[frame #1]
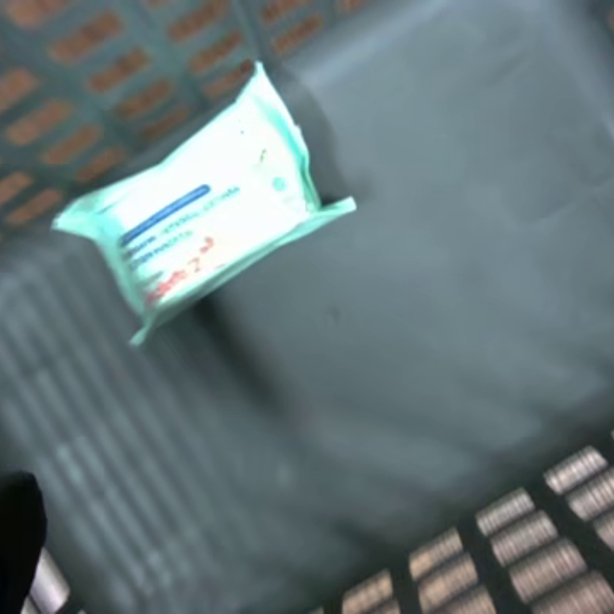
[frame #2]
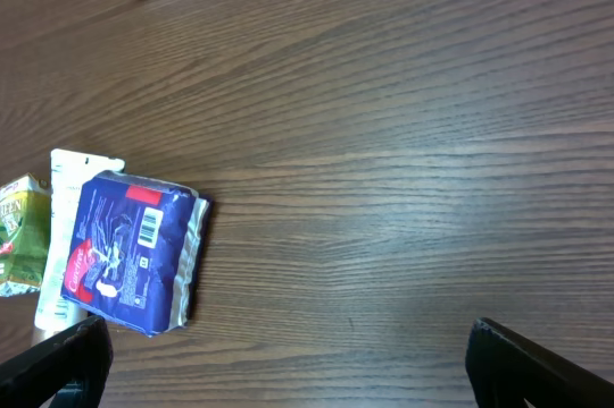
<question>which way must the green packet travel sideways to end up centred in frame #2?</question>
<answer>right</answer>
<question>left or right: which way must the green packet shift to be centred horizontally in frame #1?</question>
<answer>right</answer>
